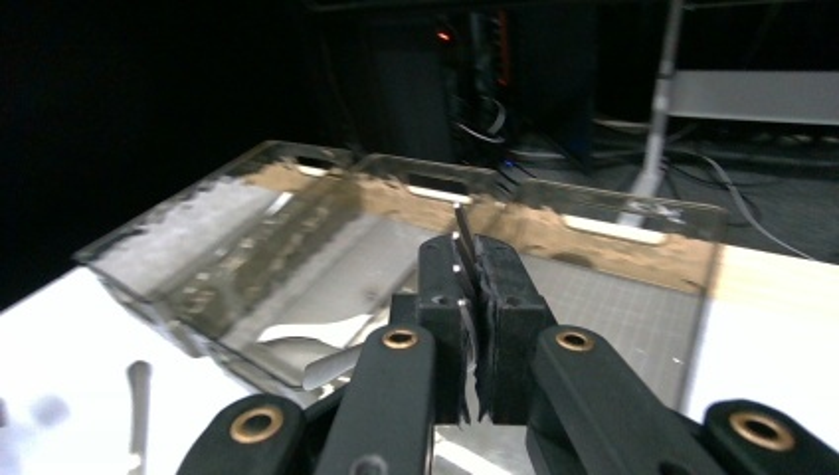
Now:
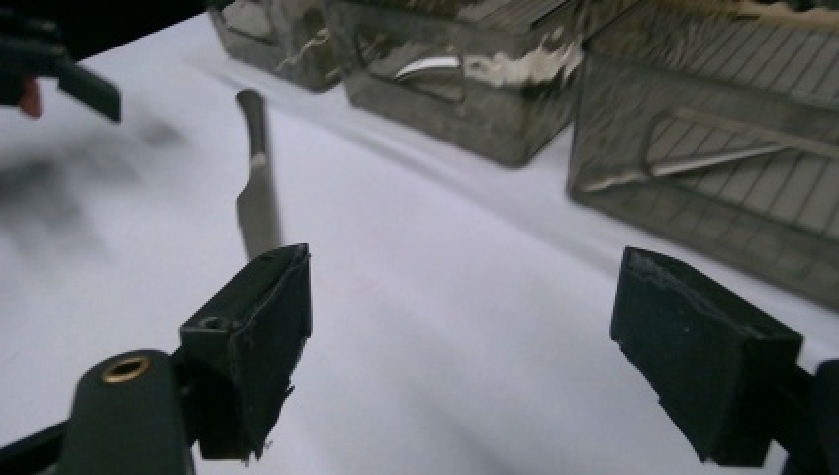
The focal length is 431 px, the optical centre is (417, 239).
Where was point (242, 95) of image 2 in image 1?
[131, 367]
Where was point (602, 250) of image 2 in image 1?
out of view
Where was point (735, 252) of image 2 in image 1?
out of view
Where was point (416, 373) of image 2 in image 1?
out of view
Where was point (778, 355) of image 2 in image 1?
on the gripper
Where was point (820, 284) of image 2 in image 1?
out of view
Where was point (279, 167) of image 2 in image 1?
[154, 461]
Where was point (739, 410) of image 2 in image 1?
on the gripper
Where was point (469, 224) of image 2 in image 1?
out of view
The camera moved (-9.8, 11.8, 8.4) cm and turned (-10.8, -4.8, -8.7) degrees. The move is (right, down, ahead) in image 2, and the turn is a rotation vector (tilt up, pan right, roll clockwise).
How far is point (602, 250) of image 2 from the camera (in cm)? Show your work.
Same point in image 1: out of view, so can't triangulate
Depth ≈ 19.1 cm
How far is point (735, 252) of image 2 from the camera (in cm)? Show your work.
Same point in image 1: out of view, so can't triangulate
Depth ≈ 17.0 cm
